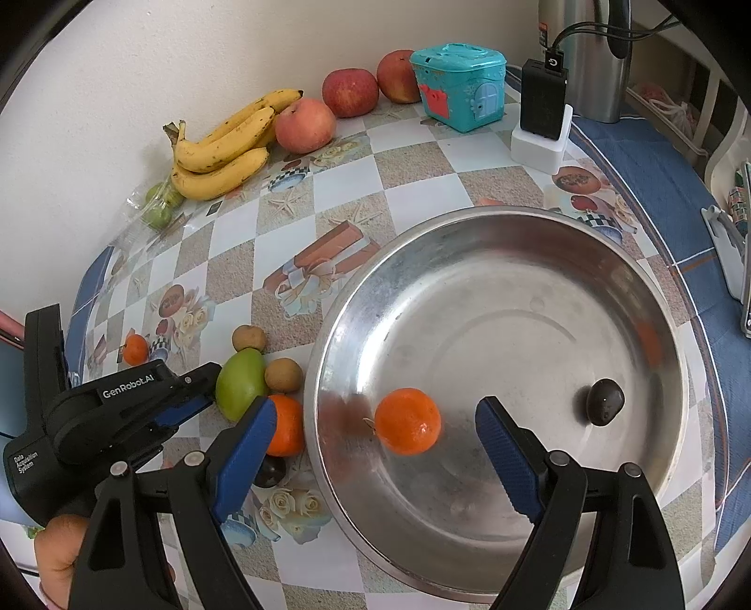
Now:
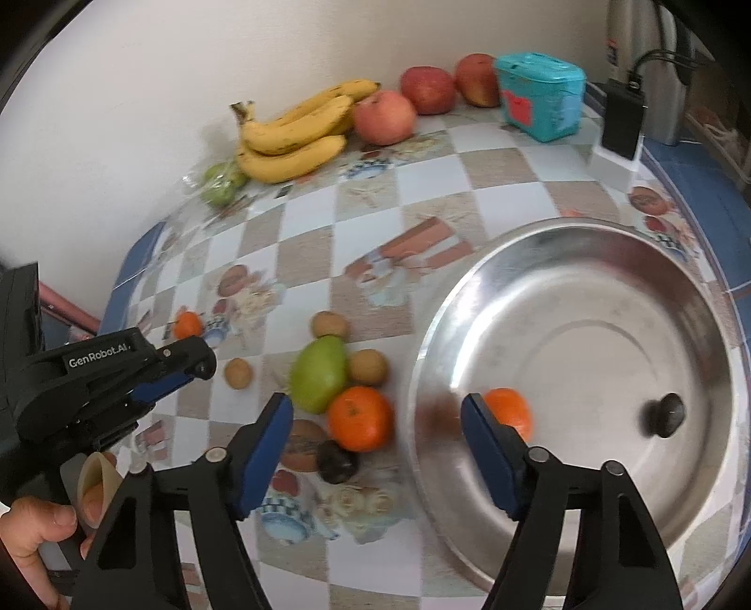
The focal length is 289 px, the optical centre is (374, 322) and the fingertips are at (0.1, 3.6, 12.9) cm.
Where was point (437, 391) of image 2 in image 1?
[343, 394]
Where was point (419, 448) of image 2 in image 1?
[328, 451]
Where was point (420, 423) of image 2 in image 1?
[328, 427]
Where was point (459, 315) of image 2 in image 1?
[360, 318]
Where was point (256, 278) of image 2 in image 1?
[191, 297]
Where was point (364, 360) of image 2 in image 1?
[276, 370]
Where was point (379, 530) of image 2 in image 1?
[314, 530]
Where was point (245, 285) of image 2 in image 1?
[182, 304]
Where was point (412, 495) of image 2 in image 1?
[329, 495]
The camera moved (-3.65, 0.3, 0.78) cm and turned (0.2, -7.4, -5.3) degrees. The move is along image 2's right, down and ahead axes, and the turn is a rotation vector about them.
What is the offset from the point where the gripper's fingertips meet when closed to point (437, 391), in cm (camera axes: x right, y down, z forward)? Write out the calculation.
Match in image 1: (343, 394)
Lens distortion: small
Corrected for the turn = (343, 394) rotated by (-0.2, 7.4, 5.3) degrees = (374, 393)
Shift in x = 374 − 437 = -63 px
Pixels from centre = 374 − 374 = 0 px
Depth = (focal length × move right − pixels from centre × move ahead) / shift = (289 × (-3.65) − 0 × 0.78) / (-63) = (-1054.85 − 0) / (-63) = -1054.85 / (-63) = 16.7 cm
Right of the camera ≈ 3.8 cm
Down from the camera ≈ 4.1 cm
Offset = (right, down, depth) − fingertips = (3.8, 4.1, 16.7) − (0.1, 3.6, 12.9) = (3.7, 0.5, 3.8) cm
Between the fingers? no
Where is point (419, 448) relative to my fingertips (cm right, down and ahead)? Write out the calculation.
Match in image 1: (328, 451)
Lens distortion: too large to triangulate
Depth by eye ≈ 13.9 cm
Right of the camera ≈ 2.4 cm
Down from the camera ≈ 6.5 cm
Offset = (right, down, depth) − fingertips = (2.4, 6.5, 13.9) − (0.1, 3.6, 12.9) = (2.3, 2.9, 1.0) cm
Between the fingers? no
